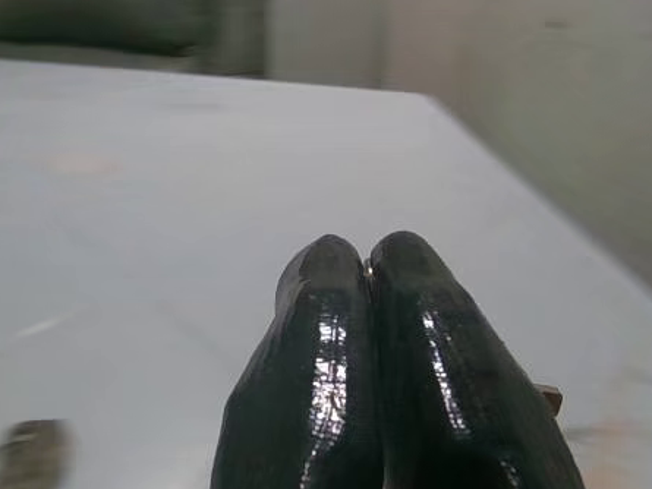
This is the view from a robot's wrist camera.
From where the camera sits, does pixel (453,308) lie nearer than pixel (28,464)? True or false?
true
Is pixel (186,330) in front of pixel (396,315), as seen from the camera? True or false?
false
How far does pixel (355,107) sit from pixel (28,464)? A rough figure will do.
approximately 627 millimetres
distance camera pixel (570,30)
A rough figure will do.
approximately 832 millimetres
How far does the camera sit from pixel (355,107)? A rough figure will do.
approximately 749 millimetres
How far into the scene is pixel (626,296), counting from the camera? A rough figure will do.
approximately 348 millimetres
How far is pixel (396,315) away from pixel (453,308)? A rough figure will do.
approximately 7 millimetres
